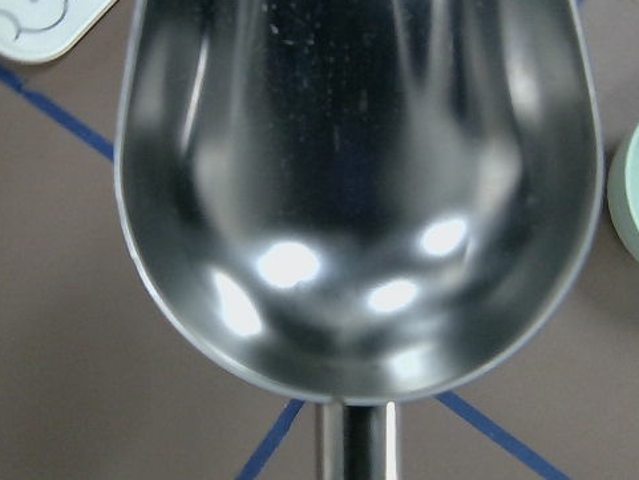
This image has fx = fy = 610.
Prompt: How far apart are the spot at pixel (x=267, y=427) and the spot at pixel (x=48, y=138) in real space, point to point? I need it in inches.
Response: Around 9.0 in

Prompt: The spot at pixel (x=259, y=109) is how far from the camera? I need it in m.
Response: Around 0.184 m

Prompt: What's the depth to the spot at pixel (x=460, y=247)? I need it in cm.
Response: Around 18.1 cm

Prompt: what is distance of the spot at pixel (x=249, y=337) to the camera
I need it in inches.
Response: Around 6.8 in

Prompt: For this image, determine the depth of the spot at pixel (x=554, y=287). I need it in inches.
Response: Around 7.2 in

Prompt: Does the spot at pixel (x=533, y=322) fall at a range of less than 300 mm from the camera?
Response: Yes

